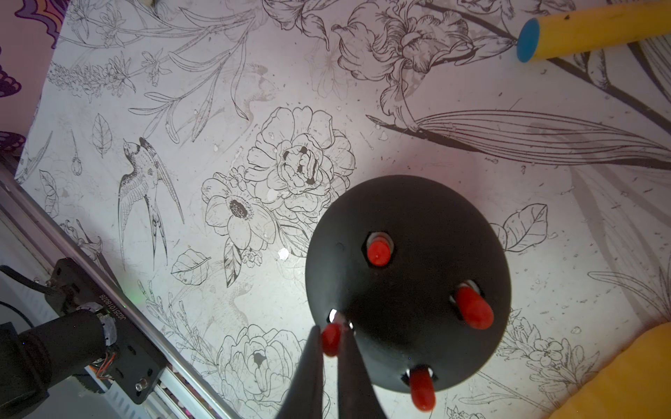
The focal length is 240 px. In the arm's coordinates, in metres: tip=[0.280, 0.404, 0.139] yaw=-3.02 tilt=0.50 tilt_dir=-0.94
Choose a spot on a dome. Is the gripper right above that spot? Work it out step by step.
Dome: pixel (418, 217)
Where the gripper would land: (338, 322)
Error right in the image ≈ 0.035 m
Error up in the image ≈ 0.045 m
Image right, in the arm's axes = (cos(yaw), sin(yaw)) = (cos(-3.02), sin(-3.02)) = (-0.993, -0.121)
Image up, in the arm's axes = (-sin(yaw), cos(yaw)) = (0.121, -0.993)
Move = error right × image right + error up × image up = 0.035 × (-0.993, -0.121) + 0.045 × (0.121, -0.993) = (-0.029, -0.049) m
New position = tip + move = (0.280, 0.404) + (-0.029, -0.049) = (0.251, 0.355) m
Length of the move = √((-0.029)² + (-0.049)²) = 0.057 m
Lined up (within 0.02 m)? 0.057 ≥ 0.02, so no
